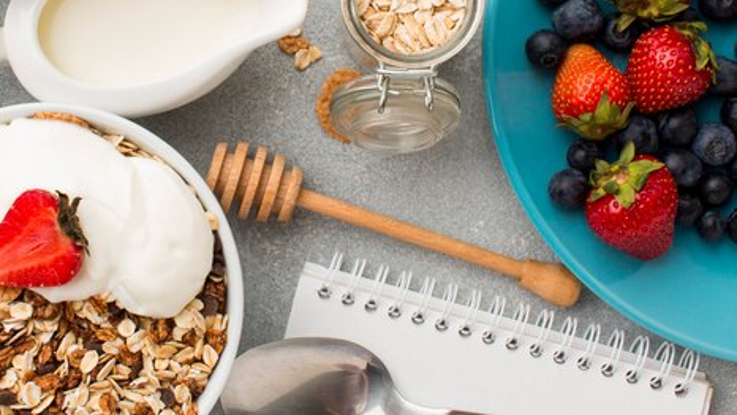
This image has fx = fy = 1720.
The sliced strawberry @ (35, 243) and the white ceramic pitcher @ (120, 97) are 9 cm apart.
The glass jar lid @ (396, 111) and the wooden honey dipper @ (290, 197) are 6 cm apart.
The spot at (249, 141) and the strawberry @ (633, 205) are 17 cm apart.
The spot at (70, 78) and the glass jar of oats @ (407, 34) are 14 cm apart.
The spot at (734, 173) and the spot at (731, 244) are 4 cm apart.
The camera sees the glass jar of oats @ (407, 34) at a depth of 73 cm.
